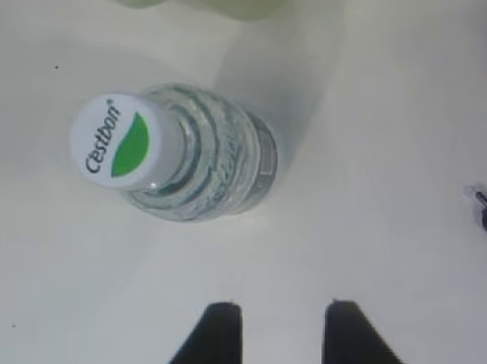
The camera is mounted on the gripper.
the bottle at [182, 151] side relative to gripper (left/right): Left.
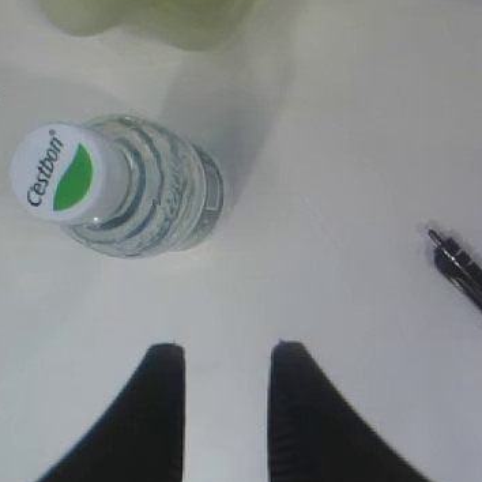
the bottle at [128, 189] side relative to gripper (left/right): Left.
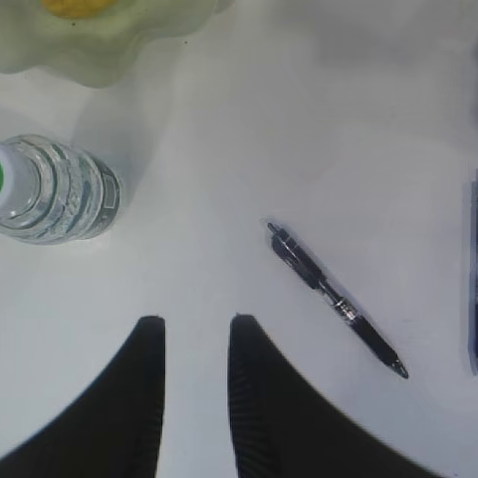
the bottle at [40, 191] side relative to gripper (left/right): Left.
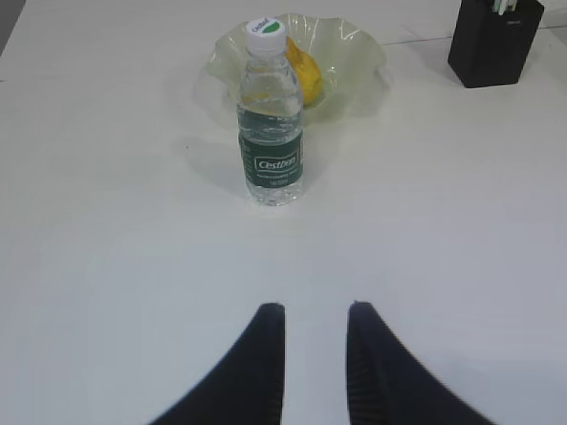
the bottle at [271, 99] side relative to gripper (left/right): Left.
